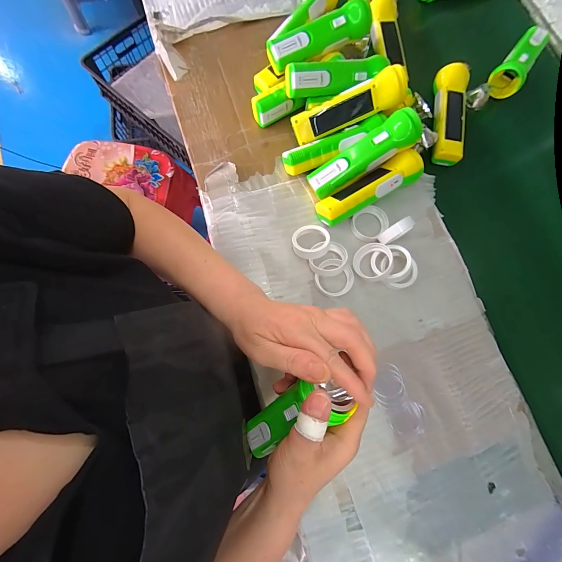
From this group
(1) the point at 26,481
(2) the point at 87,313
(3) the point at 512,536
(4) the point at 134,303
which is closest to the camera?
(1) the point at 26,481

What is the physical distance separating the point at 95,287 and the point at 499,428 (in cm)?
47.0

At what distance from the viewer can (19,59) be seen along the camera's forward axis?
3.818 feet

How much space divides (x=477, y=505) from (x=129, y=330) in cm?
43.6

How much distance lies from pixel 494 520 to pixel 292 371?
340 millimetres

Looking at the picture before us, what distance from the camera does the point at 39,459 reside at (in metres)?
0.14

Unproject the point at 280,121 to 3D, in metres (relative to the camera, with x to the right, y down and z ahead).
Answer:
(0.000, -0.255, 0.437)

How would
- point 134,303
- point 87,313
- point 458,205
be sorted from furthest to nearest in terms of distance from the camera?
point 458,205 > point 134,303 > point 87,313

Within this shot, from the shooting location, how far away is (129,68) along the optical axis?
106.4 cm

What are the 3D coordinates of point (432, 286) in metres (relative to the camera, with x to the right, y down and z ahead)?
(0.213, 0.008, 0.385)

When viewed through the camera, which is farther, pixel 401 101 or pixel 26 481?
pixel 401 101

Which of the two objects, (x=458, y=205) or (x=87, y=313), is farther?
(x=458, y=205)

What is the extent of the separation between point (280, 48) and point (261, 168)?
16.3cm

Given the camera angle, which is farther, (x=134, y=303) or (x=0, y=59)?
(x=0, y=59)

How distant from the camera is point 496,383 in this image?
0.36 meters

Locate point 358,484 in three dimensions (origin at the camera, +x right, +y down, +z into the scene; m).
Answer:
(0.095, 0.250, 0.337)

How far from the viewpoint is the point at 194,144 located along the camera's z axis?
0.43 m

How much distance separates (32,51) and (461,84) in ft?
5.50

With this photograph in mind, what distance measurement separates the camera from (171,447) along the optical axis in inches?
7.21

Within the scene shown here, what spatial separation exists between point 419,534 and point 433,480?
62 mm

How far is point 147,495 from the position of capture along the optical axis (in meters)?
0.15

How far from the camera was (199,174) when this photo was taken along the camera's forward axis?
16.50 inches

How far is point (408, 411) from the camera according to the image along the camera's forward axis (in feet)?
1.15
